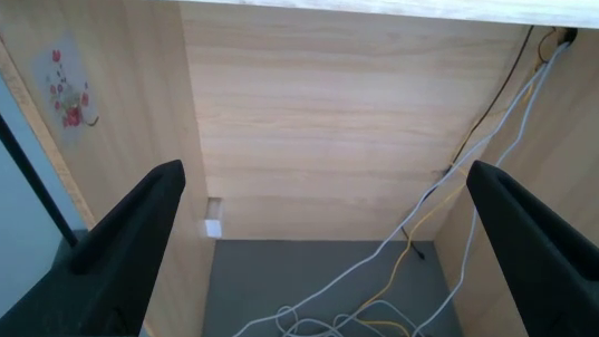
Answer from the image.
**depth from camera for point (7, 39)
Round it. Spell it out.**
ten inches

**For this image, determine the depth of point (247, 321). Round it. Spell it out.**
forty inches

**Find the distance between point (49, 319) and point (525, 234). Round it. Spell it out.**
four inches

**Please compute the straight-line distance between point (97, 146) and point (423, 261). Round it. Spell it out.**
forty inches

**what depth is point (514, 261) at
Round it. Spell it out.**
four inches

